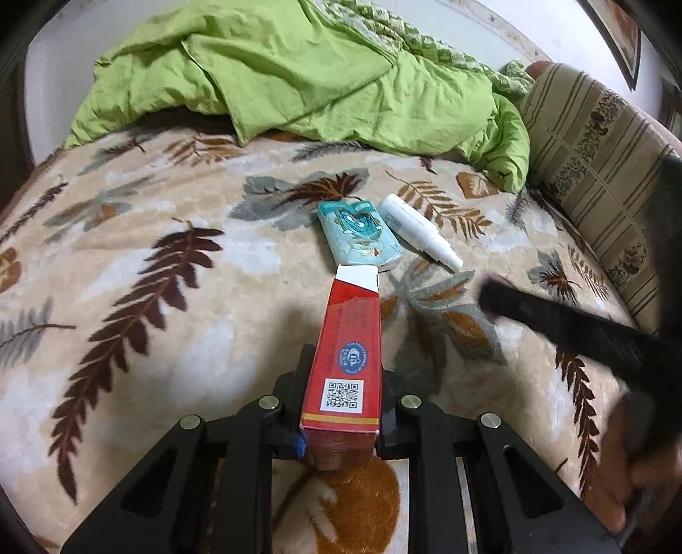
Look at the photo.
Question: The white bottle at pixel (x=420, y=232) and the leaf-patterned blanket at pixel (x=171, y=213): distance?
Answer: 23.7 cm

